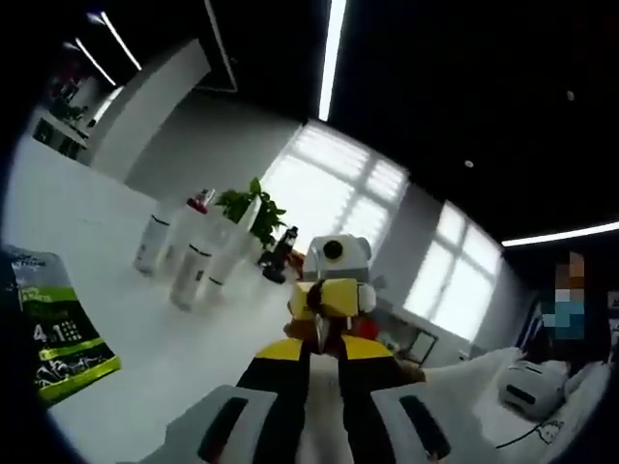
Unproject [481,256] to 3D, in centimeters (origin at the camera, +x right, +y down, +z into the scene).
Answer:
(252.6, 20.3, 247.3)

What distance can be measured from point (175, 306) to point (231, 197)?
83.4 cm

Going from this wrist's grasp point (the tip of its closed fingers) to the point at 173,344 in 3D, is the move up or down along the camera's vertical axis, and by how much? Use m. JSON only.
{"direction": "down", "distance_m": 0.049}

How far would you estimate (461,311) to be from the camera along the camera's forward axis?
7.735 feet

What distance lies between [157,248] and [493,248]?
3.881 meters

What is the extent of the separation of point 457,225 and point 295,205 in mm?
2333

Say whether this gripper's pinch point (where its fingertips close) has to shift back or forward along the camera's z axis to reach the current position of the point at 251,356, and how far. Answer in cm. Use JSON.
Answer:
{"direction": "forward", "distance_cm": 9.3}

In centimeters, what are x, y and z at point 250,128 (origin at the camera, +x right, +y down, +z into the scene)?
(-97.6, -161.7, 241.8)

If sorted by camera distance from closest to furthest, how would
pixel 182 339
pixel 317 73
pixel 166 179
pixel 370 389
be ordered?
pixel 370 389 → pixel 182 339 → pixel 317 73 → pixel 166 179

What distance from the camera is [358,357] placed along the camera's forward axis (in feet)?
0.278

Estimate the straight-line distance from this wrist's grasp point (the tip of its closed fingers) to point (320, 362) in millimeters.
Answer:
231

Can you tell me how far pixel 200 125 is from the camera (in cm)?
236.5

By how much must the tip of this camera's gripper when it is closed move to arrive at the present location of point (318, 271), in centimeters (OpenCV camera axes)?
(0.1, -1.9, 11.1)

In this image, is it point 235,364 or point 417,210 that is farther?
point 417,210

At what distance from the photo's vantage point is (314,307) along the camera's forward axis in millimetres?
113

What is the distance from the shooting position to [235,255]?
0.327 meters

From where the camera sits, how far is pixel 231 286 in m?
0.441

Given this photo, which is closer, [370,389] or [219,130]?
[370,389]

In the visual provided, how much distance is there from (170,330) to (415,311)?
2.693 m

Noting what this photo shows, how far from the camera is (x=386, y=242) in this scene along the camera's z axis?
2.429 meters

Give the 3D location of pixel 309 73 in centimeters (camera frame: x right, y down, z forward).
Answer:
(-12.6, -198.9, 178.6)

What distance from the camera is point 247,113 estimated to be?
96.07 inches

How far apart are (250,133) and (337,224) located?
1732 millimetres

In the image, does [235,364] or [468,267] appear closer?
[235,364]

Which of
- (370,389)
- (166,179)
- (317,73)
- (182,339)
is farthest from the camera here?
(166,179)

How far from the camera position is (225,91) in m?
2.347

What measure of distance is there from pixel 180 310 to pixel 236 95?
3551 mm
